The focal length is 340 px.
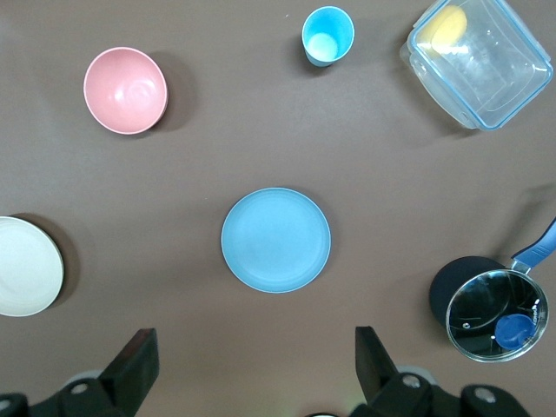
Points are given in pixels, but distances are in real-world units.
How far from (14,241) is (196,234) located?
0.34 metres

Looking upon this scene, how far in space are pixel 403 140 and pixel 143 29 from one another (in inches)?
19.35

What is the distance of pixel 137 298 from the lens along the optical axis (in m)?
0.67

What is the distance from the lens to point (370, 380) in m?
0.12

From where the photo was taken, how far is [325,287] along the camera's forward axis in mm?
652

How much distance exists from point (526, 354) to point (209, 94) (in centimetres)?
79.2

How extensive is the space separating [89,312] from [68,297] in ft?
0.17

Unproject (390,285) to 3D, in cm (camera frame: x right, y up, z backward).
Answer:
(21.3, -14.6, -64.7)

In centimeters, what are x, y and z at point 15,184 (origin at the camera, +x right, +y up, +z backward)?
(-50.2, 4.8, -63.1)

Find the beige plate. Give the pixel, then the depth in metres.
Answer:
(26,266), 0.638 metres

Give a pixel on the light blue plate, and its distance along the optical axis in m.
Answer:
(274, 240), 0.634 m

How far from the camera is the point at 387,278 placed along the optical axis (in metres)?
0.65

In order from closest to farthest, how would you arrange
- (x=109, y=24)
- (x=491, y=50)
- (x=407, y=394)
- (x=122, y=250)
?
(x=407, y=394) < (x=491, y=50) < (x=109, y=24) < (x=122, y=250)

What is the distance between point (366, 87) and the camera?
0.58 metres

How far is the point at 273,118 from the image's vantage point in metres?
0.59

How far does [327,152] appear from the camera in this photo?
60.4cm

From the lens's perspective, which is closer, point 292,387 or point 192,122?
point 192,122

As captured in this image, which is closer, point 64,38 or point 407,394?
point 407,394

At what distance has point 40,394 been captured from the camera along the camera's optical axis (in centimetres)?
71.4
